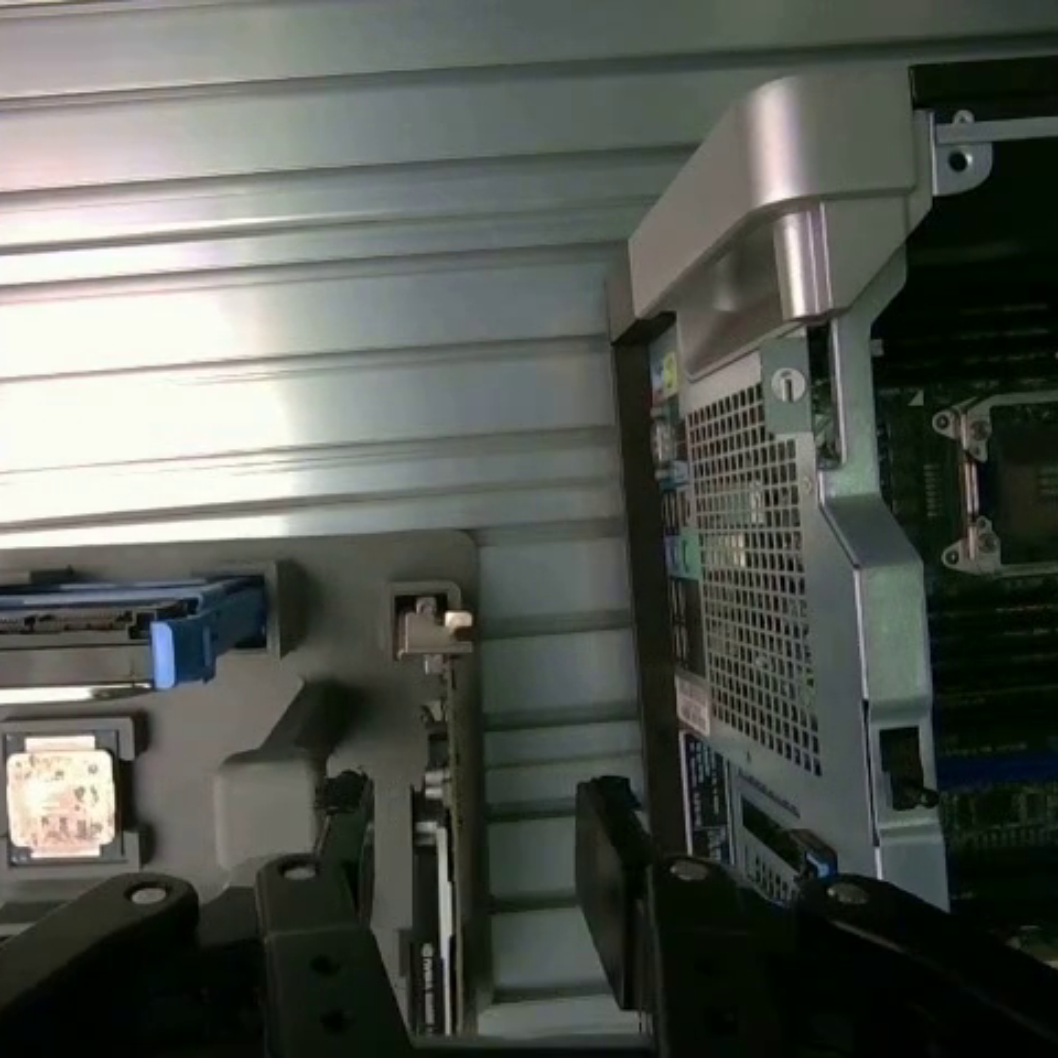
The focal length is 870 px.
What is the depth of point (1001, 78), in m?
0.205
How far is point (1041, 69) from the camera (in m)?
0.205
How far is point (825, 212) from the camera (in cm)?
20.7
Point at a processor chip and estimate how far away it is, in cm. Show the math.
Position in the image: (60, 776)
Edges: (62, 737), (62, 858)
Span in pixels = 858 - 737 = 121 px
Real span ≈ 4.9 cm
Depth = focal length · real span / span in pixels = 870 · 4.9 / 121 = 35.2 cm
